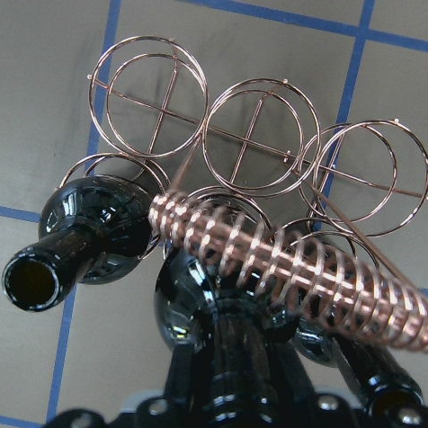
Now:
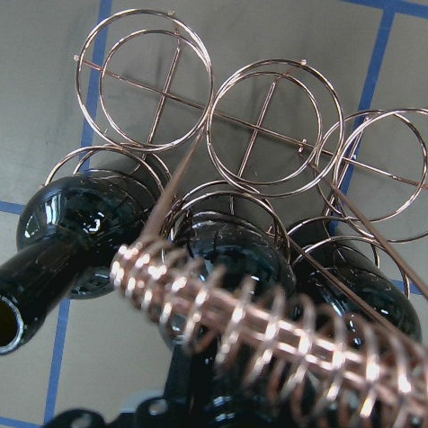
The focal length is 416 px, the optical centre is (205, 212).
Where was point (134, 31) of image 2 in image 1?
[138, 54]
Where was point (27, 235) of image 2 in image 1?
[48, 229]
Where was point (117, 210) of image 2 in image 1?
[126, 206]
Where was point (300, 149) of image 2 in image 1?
[285, 160]
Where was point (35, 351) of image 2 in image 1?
[41, 350]
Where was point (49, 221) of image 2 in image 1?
[67, 215]
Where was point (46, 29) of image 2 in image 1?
[56, 53]
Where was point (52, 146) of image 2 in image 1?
[60, 157]
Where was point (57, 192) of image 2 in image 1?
[73, 191]
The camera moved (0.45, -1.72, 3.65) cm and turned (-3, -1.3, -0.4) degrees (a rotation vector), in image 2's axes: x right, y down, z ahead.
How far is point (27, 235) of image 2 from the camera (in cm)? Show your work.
Match in image 1: (48, 229)
Lens distortion: small
Without the rotation = (48, 229) rotated by (3, 1.3, 0.4) degrees = (59, 206)
Disparity in x = 59 - 27 = 32 px
Pixels from centre = 59 - 205 = -146 px
Depth = (focal length * move right - pixels from centre * move ahead) / disparity = (416 * 0.45 - (-146) * 3.65) / 32 = (187.2 - (-532.9)) / 32 = 720.1 / 32 = 22.5 cm
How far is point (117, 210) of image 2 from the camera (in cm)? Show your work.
Match in image 1: (126, 206)
Lens distortion: small
Without the rotation = (126, 206) rotated by (3, 1.3, 0.4) degrees = (136, 184)
Disparity in y = 184 - 210 = -26 px
Pixels from centre = 184 - 212 = -28 px
Depth = (focal length * move down - pixels from centre * move ahead) / disparity = (416 * (-1.72) - (-28) * 3.65) / (-26) = (-715.52 - (-102.2)) / (-26) = -613.32 / (-26) = 23.6 cm
